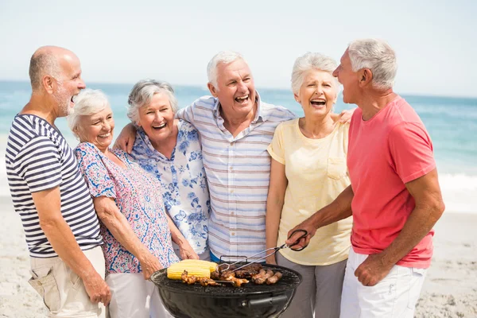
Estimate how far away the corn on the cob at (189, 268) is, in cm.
327.7
